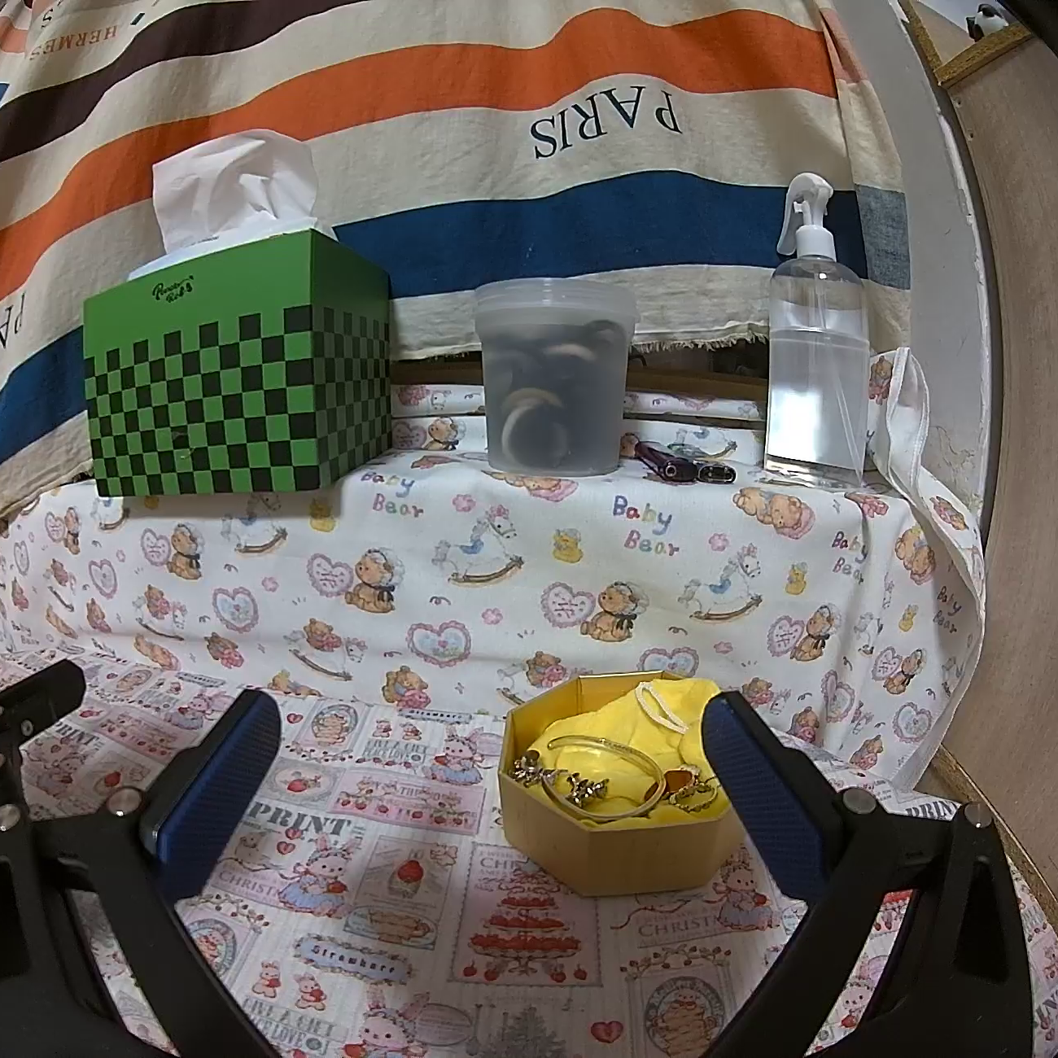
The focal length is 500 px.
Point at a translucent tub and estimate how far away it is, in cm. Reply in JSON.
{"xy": [553, 382], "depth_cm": 24.4}
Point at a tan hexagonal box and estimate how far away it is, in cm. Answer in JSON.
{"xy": [615, 847], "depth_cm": 15.1}
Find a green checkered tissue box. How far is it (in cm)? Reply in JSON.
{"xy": [236, 382], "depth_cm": 21.7}
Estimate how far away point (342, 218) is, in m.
0.286
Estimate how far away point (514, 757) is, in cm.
21.9
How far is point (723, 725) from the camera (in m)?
0.091
